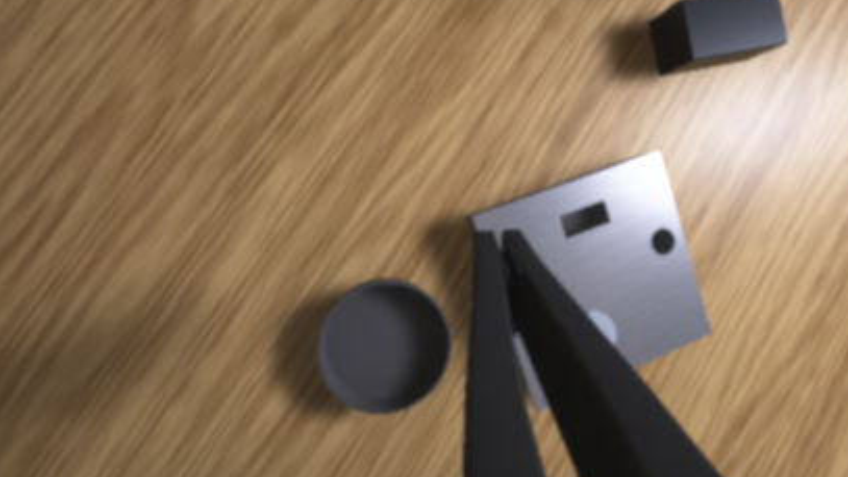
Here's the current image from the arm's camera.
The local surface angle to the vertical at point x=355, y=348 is 90 degrees.
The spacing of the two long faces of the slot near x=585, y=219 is 15 millimeters.
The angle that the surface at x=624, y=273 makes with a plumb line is 90 degrees.
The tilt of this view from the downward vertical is 8 degrees.
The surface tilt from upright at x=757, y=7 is 90 degrees.
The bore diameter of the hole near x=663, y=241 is 18 millimeters.
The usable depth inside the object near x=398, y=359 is 15 millimeters.
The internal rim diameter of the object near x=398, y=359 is 74 millimeters.
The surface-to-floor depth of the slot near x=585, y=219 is 19 millimeters.
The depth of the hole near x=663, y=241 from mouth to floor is 16 millimeters.
